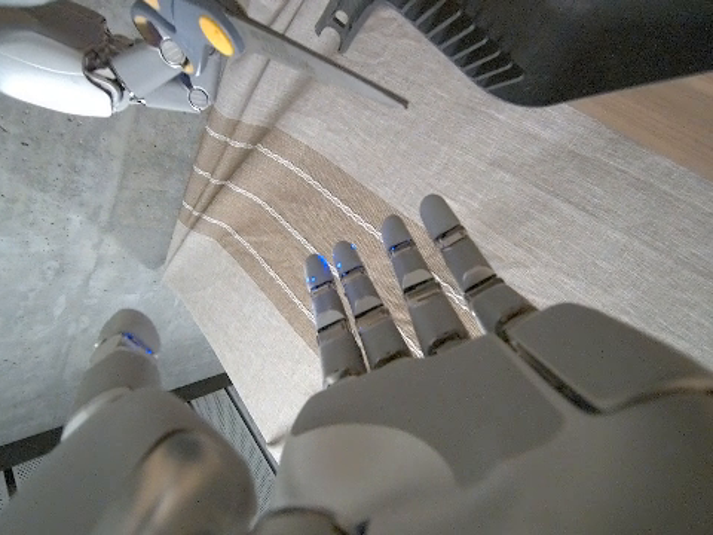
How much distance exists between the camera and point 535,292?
0.462m

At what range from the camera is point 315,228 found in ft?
2.239

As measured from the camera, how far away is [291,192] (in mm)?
718

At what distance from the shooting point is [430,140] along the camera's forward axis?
550mm

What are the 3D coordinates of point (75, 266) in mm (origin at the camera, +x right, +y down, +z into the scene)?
(-746, -1, 867)

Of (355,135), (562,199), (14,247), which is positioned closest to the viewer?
(562,199)

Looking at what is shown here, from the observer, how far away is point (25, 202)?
707mm

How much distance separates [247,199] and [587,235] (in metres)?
0.683

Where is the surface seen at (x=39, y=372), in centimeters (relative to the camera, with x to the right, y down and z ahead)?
(-96.8, 29.4, 99.1)

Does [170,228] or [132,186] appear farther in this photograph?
[170,228]

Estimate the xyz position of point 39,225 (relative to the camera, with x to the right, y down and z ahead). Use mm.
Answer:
(-726, -88, 750)

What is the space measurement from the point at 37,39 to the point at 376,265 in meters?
0.485

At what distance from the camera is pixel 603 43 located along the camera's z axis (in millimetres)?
212

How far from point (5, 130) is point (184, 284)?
46.7 centimetres

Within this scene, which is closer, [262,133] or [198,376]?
[262,133]

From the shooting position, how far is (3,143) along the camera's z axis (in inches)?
24.57

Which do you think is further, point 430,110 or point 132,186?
point 132,186

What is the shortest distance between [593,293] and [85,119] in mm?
962

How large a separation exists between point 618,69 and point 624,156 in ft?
0.926

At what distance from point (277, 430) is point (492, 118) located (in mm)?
710

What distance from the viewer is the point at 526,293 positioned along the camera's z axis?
46.8cm

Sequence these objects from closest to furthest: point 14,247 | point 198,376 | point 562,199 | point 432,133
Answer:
point 562,199, point 432,133, point 14,247, point 198,376

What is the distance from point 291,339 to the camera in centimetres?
71.9
